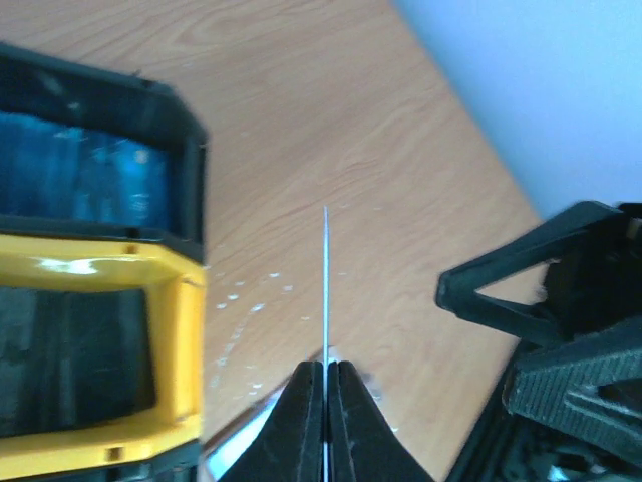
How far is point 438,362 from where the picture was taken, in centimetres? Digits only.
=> 43.3
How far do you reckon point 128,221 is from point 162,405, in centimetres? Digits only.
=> 13.6
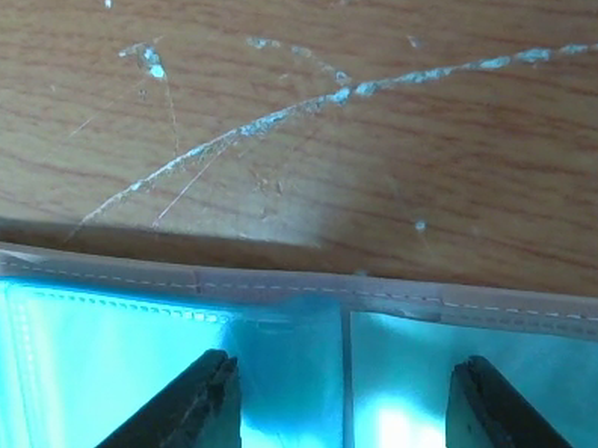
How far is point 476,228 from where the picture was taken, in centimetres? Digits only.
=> 9.2
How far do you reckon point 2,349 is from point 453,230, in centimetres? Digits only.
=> 8.7
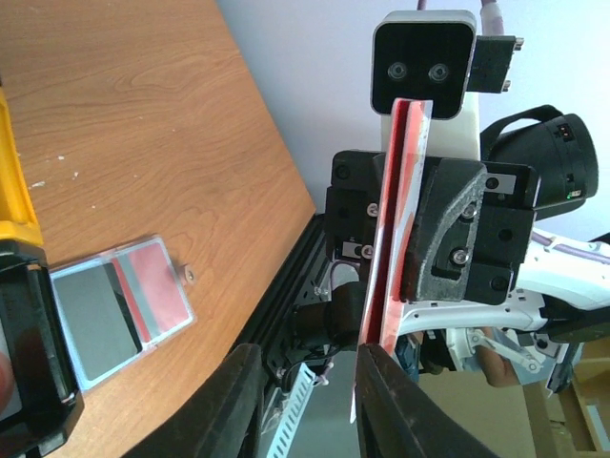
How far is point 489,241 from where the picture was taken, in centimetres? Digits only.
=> 18.6
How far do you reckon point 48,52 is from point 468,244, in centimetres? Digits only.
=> 39.9
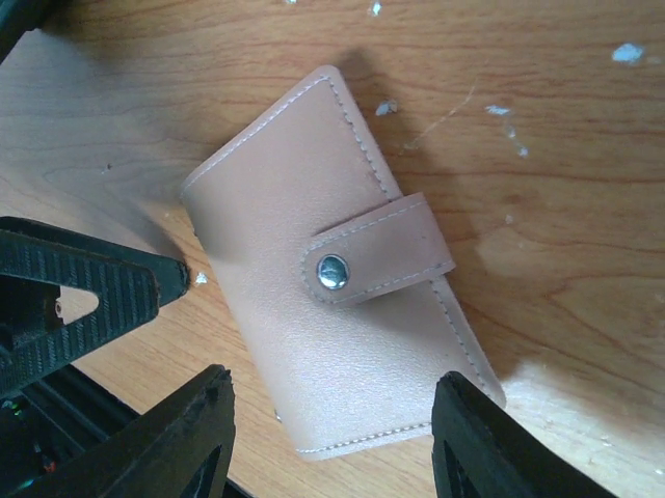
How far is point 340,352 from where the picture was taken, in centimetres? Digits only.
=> 12.1
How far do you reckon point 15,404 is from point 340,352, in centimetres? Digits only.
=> 30.3
